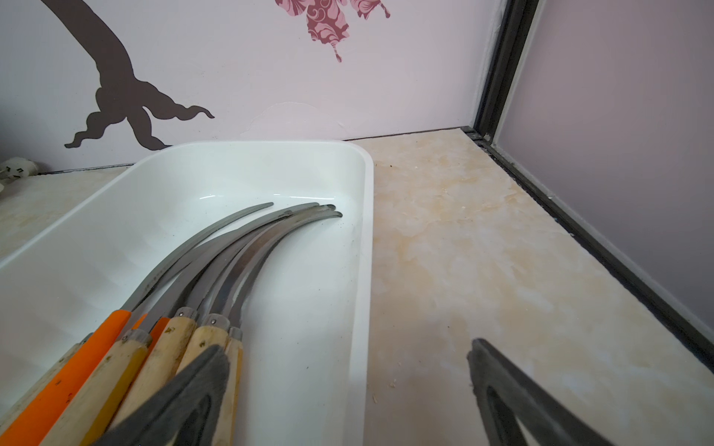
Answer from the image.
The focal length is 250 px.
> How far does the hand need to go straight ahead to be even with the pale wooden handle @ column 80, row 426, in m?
0.007 metres
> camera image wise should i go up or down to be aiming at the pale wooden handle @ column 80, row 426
Down
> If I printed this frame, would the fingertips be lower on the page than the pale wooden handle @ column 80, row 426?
No
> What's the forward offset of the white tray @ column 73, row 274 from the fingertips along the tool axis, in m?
0.098 metres
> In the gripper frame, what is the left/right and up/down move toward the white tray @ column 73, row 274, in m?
Left: 0.228 metres; down: 0.043 metres
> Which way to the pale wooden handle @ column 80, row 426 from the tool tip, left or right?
Left
